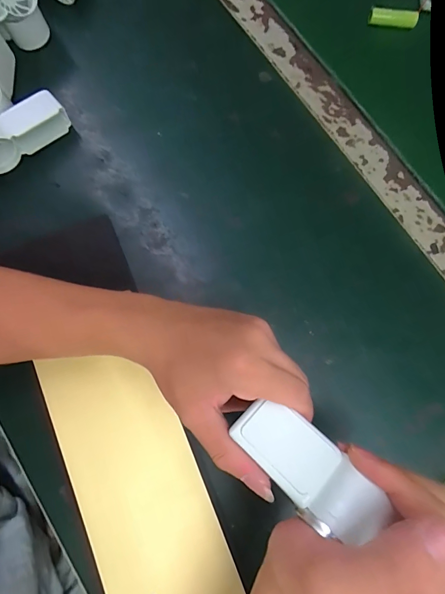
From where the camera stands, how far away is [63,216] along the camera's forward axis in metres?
0.336

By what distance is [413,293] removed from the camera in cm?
32.5

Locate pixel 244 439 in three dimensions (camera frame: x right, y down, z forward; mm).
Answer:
(13, 85, 210)

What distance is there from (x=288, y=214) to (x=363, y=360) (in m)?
0.149

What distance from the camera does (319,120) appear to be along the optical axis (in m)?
0.358

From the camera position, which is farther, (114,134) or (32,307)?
(114,134)

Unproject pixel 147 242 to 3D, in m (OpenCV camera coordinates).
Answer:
(-0.071, -0.051, 0.332)

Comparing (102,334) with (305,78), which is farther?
(305,78)

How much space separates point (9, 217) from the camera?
1.097ft

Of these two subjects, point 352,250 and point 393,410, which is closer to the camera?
point 393,410

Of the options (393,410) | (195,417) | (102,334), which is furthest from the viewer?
(393,410)

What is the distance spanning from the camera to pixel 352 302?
1.064ft

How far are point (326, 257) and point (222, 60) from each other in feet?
0.782

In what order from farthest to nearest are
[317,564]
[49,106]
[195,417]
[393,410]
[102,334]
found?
[49,106] > [393,410] > [102,334] > [195,417] > [317,564]

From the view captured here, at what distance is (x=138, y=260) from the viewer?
1.089ft

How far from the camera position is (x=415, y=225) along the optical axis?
0.339m

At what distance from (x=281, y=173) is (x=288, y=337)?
0.522ft

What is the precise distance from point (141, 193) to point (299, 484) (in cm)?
27.9

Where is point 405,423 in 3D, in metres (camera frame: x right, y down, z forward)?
(0.151, 0.104, 0.292)

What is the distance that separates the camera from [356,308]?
0.323m

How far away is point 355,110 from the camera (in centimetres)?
36.2

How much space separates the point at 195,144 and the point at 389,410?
305 mm

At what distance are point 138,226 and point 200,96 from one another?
154 millimetres
